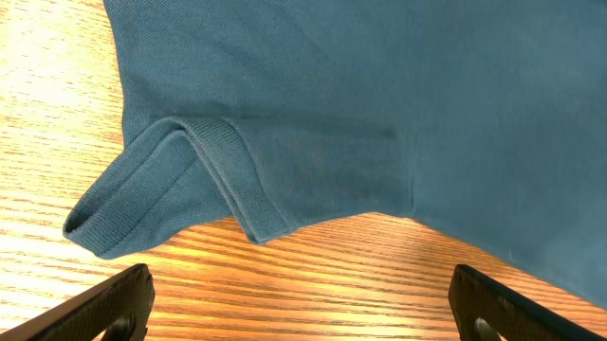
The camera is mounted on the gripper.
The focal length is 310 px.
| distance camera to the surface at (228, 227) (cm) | 18 |
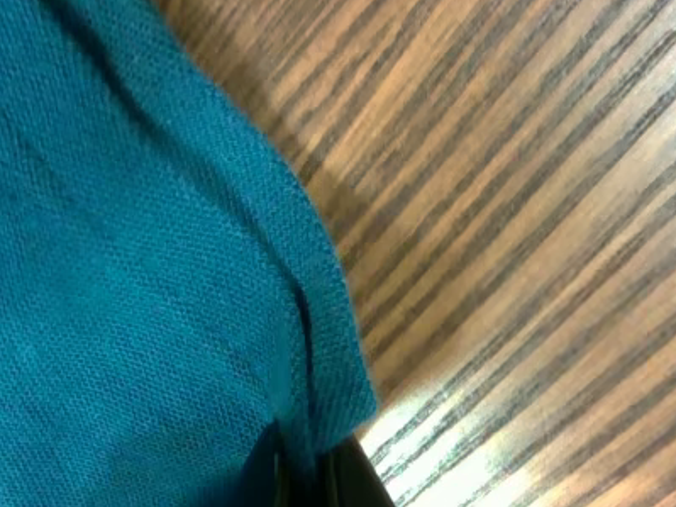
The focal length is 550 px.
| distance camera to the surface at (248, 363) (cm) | 9 |
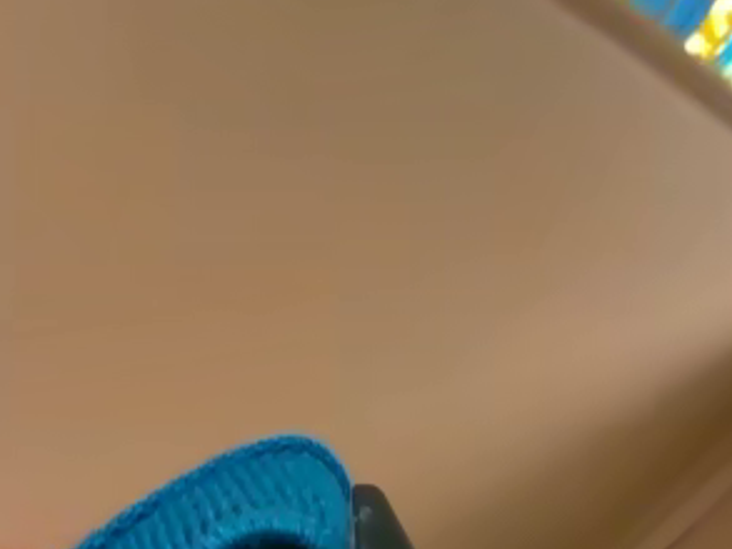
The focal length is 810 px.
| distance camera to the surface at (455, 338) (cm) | 83 |
